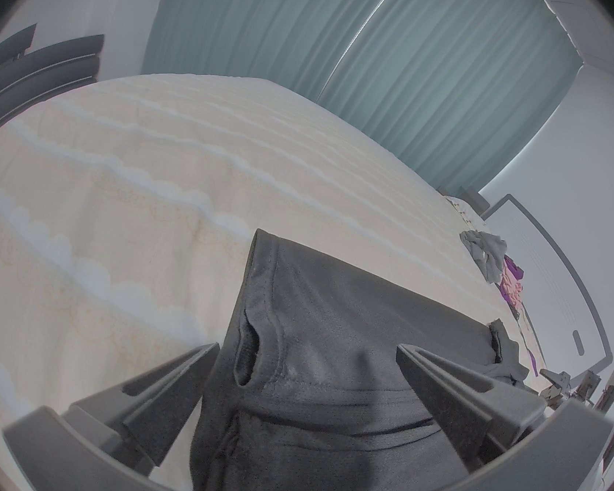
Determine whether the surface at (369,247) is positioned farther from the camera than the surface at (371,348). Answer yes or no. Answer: yes
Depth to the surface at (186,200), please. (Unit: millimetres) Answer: 123mm
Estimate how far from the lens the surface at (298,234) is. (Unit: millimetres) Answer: 158mm
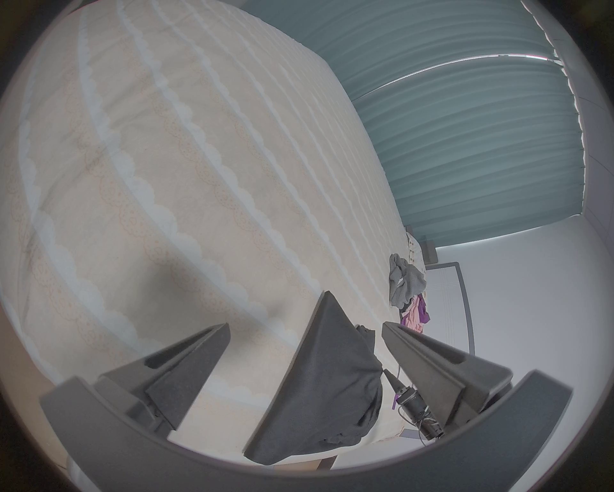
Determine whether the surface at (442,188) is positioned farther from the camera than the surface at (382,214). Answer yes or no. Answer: yes
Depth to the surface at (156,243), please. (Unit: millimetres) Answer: 95mm
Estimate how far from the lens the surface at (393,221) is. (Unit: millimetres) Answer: 877mm
